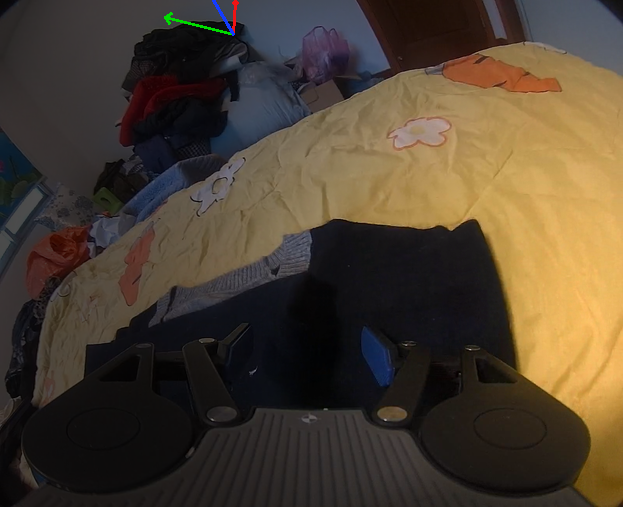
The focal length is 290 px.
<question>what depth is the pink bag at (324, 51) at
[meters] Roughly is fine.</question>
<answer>roughly 1.34 meters</answer>
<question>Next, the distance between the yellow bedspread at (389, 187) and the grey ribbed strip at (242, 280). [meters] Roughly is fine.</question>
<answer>roughly 0.15 meters</answer>
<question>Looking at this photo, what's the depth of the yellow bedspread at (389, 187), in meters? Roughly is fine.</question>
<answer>roughly 0.23 meters</answer>
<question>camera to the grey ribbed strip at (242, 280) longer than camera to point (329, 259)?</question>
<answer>yes</answer>
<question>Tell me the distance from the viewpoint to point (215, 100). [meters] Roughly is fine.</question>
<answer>roughly 1.35 meters</answer>
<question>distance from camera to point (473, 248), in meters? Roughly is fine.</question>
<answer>roughly 0.14 meters</answer>
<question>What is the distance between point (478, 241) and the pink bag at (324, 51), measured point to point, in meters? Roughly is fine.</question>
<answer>roughly 1.69 meters</answer>
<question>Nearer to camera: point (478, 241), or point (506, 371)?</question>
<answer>point (506, 371)</answer>
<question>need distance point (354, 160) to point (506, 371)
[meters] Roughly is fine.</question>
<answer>roughly 0.24 meters</answer>
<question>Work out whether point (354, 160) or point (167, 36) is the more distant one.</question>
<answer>point (167, 36)</answer>
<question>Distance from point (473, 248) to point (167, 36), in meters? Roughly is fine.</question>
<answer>roughly 1.90 meters</answer>
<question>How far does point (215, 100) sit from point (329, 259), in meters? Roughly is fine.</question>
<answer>roughly 1.53 meters</answer>
